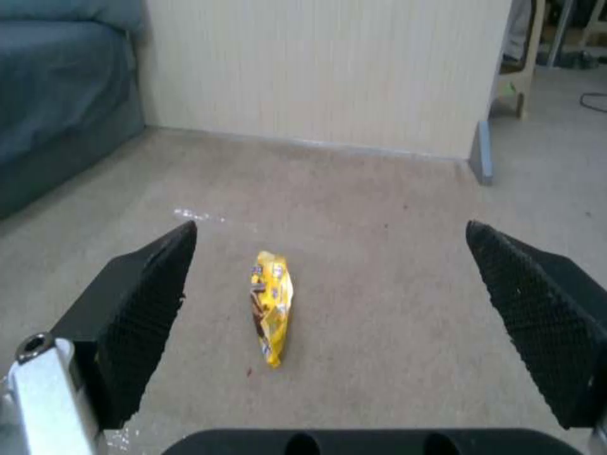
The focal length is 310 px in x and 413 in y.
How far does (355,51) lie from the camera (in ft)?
3.146

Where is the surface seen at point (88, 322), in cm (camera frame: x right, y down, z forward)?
(-5.2, 1.7, 7.4)

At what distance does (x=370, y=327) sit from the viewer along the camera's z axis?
53.4 cm

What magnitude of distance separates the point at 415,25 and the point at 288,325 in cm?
75.0

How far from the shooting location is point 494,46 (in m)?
0.864

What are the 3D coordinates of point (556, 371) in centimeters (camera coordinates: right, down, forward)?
(6.8, 2.9, 8.3)

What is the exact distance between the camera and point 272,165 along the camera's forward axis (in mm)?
996

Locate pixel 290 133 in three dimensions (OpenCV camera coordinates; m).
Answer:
(-0.051, -0.260, 1.131)

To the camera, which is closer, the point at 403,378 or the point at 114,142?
the point at 403,378

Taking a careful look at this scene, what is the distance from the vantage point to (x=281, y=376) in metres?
0.471

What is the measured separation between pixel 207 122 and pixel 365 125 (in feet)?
1.959

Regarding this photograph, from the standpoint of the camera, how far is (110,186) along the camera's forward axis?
906 millimetres

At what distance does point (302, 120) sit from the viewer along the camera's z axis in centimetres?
109.8

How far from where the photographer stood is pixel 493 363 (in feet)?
1.582

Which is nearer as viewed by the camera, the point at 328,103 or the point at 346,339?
the point at 346,339

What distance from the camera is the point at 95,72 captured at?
941 millimetres

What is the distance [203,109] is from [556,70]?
7.750ft

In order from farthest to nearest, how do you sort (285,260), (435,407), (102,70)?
(102,70), (285,260), (435,407)

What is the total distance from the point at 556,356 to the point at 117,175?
1.091 meters

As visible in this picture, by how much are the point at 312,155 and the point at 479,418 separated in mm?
764

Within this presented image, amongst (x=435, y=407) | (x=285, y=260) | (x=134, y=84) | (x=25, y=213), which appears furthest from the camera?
(x=134, y=84)

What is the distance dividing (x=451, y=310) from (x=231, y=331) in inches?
15.52

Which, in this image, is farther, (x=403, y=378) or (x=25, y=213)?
(x=25, y=213)
